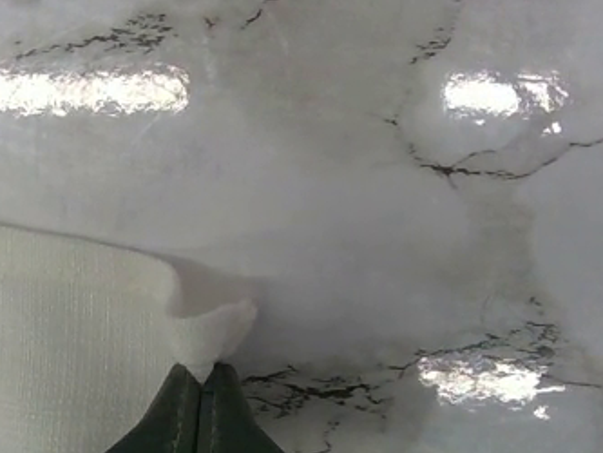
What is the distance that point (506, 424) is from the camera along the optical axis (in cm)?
14.7

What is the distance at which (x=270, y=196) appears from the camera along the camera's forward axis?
139 mm

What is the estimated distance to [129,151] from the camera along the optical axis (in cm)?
13.9

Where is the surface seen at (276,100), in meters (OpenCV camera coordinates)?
(-0.005, -0.023, 0.135)

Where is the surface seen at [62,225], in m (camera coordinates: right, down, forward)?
(-0.049, 0.000, 0.144)

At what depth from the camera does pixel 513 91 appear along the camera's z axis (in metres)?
0.131

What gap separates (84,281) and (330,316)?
52 mm

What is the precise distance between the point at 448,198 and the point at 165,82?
0.057 m

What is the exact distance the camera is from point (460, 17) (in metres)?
0.129

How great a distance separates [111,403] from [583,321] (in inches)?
3.91

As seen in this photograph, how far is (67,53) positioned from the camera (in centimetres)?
13.6

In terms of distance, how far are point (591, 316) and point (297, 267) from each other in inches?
2.24

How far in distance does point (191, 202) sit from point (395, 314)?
4.6 cm

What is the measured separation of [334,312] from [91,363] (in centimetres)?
5.4

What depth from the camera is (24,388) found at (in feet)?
0.505

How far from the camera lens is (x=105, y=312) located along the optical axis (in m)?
0.148

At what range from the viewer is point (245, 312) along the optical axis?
144mm

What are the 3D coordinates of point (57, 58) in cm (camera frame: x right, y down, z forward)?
(-4.7, -3.2, 13.6)
